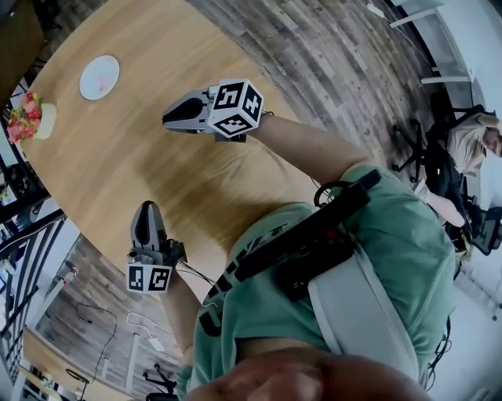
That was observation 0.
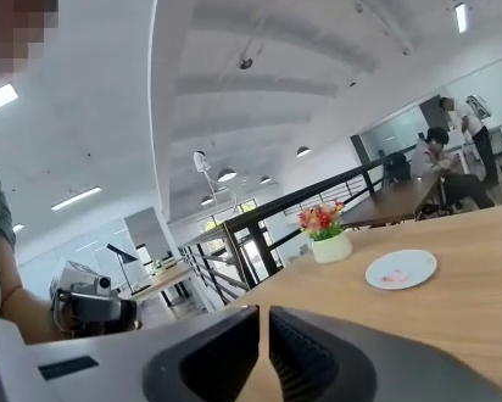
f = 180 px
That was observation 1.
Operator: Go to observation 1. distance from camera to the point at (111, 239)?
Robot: About 4.27m
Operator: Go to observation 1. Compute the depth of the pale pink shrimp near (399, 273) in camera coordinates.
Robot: About 0.29m
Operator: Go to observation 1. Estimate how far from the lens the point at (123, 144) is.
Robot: About 3.84m
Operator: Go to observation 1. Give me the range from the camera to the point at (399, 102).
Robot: About 4.17m
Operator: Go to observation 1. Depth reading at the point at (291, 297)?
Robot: About 0.43m
